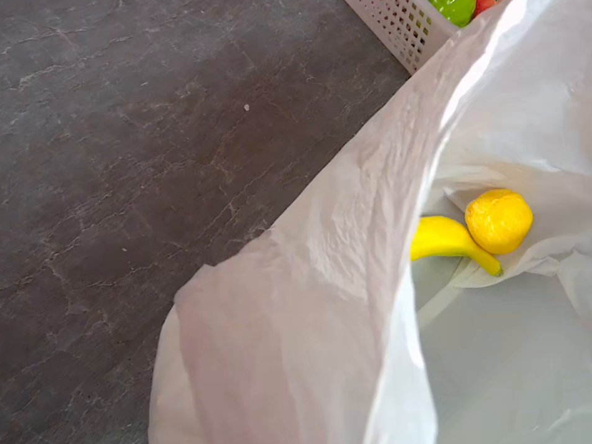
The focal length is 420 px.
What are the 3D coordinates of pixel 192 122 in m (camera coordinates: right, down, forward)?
(-0.096, -0.090, 0.409)

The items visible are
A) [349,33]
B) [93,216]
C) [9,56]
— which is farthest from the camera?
[349,33]

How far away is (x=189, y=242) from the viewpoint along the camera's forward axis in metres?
0.361

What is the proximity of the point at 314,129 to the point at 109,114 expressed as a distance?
0.191 m

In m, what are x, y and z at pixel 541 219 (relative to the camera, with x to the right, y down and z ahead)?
(0.180, -0.002, 0.289)

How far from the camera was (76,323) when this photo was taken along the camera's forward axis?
0.326 meters

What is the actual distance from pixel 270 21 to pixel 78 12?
19.5cm

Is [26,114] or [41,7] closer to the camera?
[26,114]

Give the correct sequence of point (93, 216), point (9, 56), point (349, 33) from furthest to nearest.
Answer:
point (349, 33) → point (9, 56) → point (93, 216)

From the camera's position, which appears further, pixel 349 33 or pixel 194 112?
pixel 349 33

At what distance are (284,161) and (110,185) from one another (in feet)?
0.495

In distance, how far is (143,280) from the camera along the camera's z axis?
0.344 m

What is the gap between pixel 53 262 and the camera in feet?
1.117

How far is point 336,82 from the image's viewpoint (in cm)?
45.6

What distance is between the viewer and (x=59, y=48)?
0.422 metres

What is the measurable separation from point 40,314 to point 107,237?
0.067 meters

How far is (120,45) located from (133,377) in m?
0.300

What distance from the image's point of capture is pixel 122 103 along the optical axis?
0.407 m

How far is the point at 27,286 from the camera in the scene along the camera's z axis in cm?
33.2

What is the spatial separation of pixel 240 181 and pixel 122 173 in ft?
0.324

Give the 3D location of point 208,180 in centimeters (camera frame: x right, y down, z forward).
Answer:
(-7.7, -3.6, 38.6)

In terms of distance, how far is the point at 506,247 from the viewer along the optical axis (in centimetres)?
30.1
